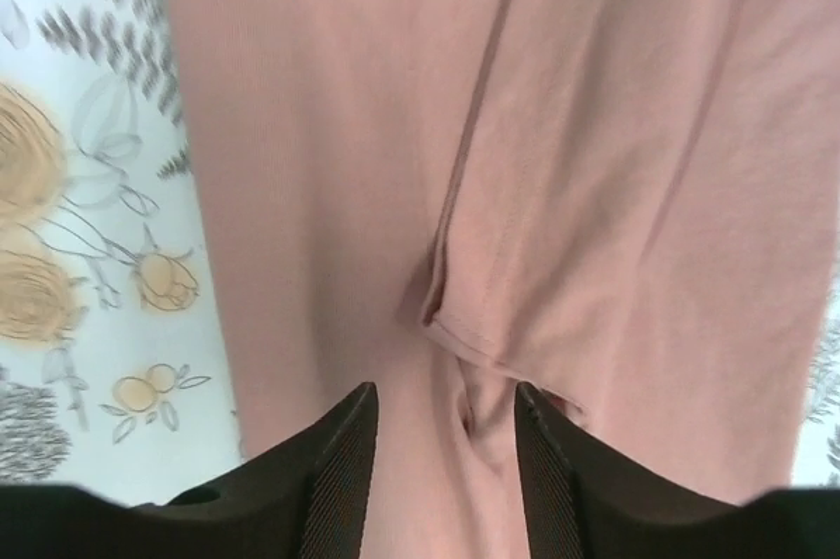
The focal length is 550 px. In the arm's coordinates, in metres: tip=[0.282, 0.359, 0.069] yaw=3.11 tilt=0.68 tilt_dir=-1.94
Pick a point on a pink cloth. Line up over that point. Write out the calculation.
Pink cloth: at (475, 187)
Where the gripper would land: (409, 344)
Gap right in the picture ≈ 0.021 m
Gap up in the picture ≈ 0.054 m
Picture right, in the arm's axes = (cos(yaw), sin(yaw)) = (cos(3.11), sin(3.11)) = (-1.000, 0.032)
Picture up, in the arm's axes = (-sin(yaw), cos(yaw)) = (-0.032, -1.000)
Move = gap right * picture right + gap up * picture up = 0.021 * (-1.000, 0.032) + 0.054 * (-0.032, -1.000) = (-0.023, -0.053) m
New position = tip + move = (0.282, 0.359) + (-0.023, -0.053) = (0.259, 0.306) m
Distance to move = sqrt((-0.023)^2 + (-0.053)^2) = 0.058 m
Already lined up (within 0.02 m)? 0.058 >= 0.02, so no
